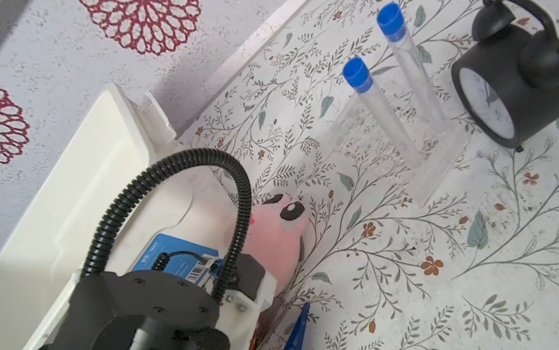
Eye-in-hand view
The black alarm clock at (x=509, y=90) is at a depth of 24.0 centimeters.
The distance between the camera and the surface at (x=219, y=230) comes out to 43.7 centimeters.
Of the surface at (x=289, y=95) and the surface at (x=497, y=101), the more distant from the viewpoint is the surface at (x=289, y=95).
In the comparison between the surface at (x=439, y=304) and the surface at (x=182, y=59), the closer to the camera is the surface at (x=439, y=304).
